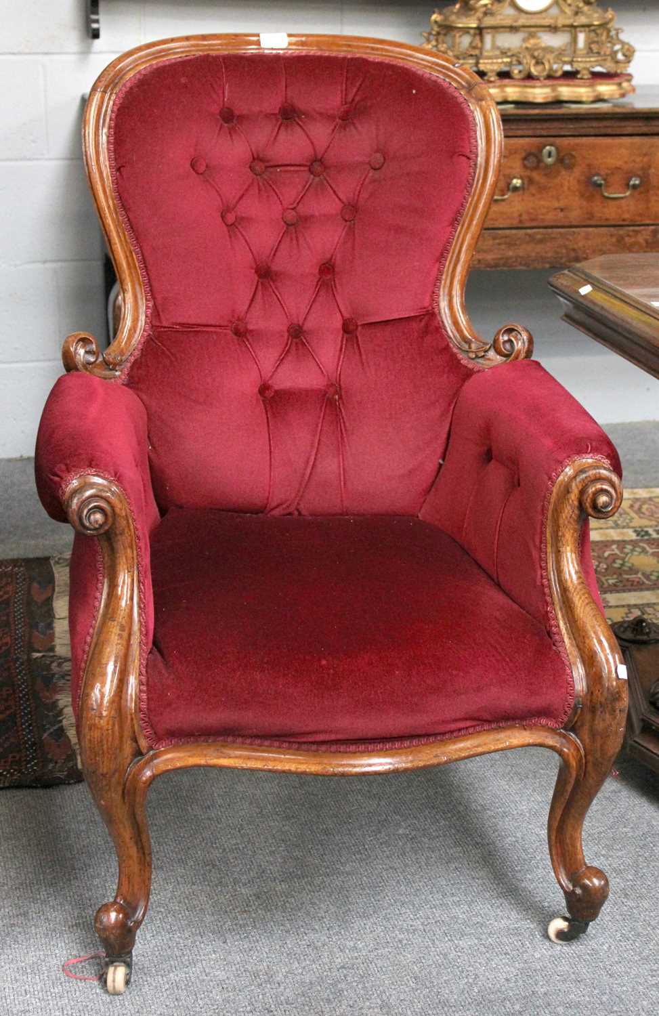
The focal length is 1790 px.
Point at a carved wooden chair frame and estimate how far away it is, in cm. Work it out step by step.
Location: (120, 603)
Edge pixels: (255, 42), (561, 938)
Span in pixels = sqrt((561 - 255)^2 + (938 - 42)^2) = 947 px
Real span ≈ 110.5 cm
Distance = focal length * real span / span in pixels = 1790 * 110.5 / 947 = 208.9 cm
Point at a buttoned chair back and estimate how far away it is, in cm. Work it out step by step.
Location: (294, 274)
Edge pixels: (282, 55), (303, 510)
Span in pixels = sqrt((303 - 282)^2 + (510 - 55)^2) = 455 px
Real span ≈ 62.9 cm
Distance = focal length * real span / span in pixels = 1790 * 62.9 / 455 = 247.5 cm
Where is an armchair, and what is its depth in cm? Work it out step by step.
Location: (314, 448)
Edge pixels: (250, 36), (555, 939)
Span in pixels = sqrt((555 - 250)^2 + (939 - 36)^2) = 953 px
Real span ≈ 126.8 cm
Distance = focal length * real span / span in pixels = 1790 * 126.8 / 953 = 238.2 cm
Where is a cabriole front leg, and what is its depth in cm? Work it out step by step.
Location: (114, 715)
Edge pixels: (101, 479), (126, 983)
Span in pixels = sqrt((126 - 101)^2 + (983 - 479)^2) = 505 px
Real span ≈ 57.1 cm
Distance = focal length * real span / span in pixels = 1790 * 57.1 / 505 = 202.4 cm
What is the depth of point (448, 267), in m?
2.486
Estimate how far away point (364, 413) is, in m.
2.481
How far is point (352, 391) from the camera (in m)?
2.490
